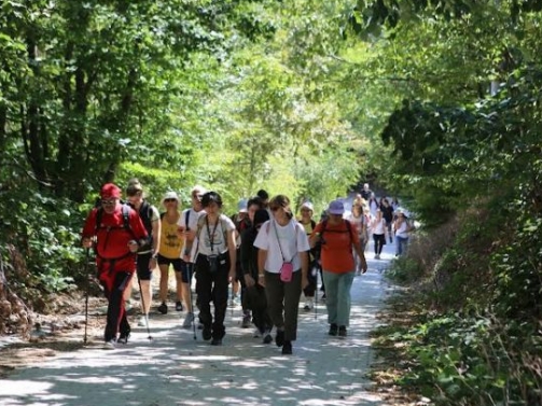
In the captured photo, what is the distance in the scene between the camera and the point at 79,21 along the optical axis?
12871mm

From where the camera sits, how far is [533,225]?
9.04 metres

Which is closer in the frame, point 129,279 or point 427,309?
point 129,279

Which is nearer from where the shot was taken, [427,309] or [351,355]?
[351,355]

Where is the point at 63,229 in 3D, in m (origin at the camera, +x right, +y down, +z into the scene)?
(-2.92, 0.38, 13.32)

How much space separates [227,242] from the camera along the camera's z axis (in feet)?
37.7

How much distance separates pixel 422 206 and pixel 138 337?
1480cm

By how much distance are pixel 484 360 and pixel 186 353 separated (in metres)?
4.54

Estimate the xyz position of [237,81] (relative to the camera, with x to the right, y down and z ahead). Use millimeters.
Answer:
(-747, -2724, 21261)

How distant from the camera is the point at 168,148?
1663 cm

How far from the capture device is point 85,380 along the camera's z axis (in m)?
8.61

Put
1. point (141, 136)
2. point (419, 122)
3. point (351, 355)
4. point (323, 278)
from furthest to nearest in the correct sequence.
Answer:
point (141, 136) > point (323, 278) > point (351, 355) > point (419, 122)

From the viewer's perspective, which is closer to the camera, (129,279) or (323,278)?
(129,279)

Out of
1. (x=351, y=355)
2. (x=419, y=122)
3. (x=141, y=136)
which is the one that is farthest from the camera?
(x=141, y=136)

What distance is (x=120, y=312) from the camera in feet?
35.7

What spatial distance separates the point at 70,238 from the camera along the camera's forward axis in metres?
13.6

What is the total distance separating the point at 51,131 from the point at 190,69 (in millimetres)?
2671

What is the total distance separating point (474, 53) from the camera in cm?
1607

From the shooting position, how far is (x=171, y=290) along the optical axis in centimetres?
1874

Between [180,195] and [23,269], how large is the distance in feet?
28.1

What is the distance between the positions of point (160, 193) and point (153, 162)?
2736mm

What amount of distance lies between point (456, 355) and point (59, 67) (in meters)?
8.82

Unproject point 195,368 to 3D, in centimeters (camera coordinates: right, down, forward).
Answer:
(-75, 165, 947)
